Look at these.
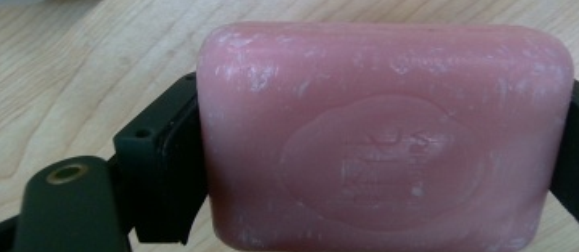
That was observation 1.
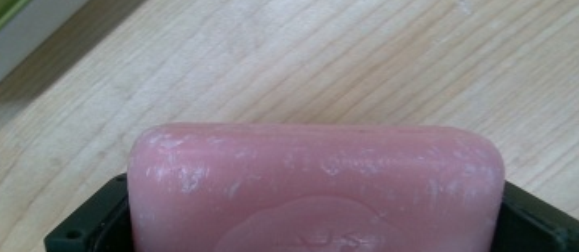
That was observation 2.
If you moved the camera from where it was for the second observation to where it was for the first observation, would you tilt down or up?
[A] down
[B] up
A
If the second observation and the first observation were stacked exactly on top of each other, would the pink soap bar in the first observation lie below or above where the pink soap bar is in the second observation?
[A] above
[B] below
A
